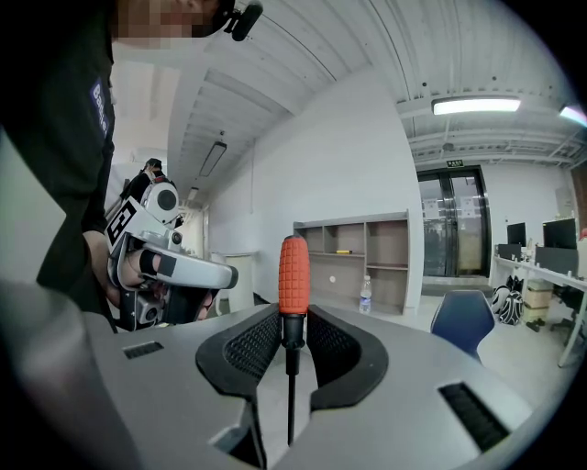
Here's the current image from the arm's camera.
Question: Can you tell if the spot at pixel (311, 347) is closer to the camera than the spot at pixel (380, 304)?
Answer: yes

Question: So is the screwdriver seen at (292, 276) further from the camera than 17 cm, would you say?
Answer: no

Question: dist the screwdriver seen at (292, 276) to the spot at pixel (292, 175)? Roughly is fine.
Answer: 148 cm

